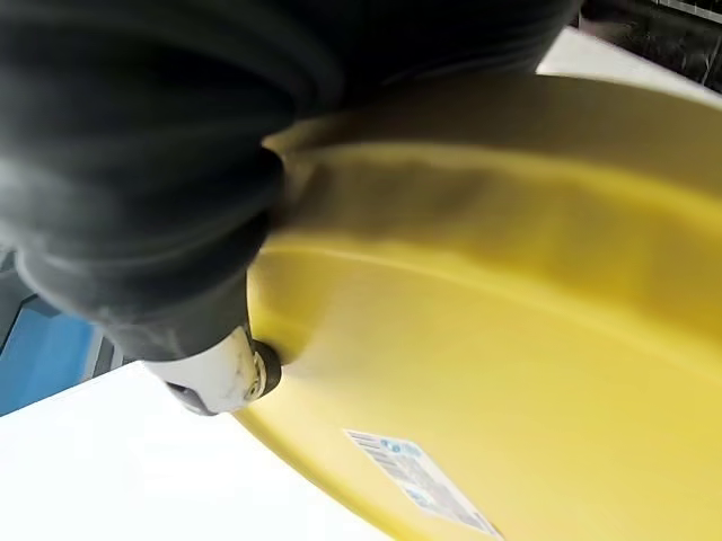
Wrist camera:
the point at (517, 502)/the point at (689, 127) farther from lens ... point at (517, 502)
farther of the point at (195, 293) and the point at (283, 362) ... point at (283, 362)
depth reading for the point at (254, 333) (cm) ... 12
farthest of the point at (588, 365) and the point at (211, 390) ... point at (211, 390)
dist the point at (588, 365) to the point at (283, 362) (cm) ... 9
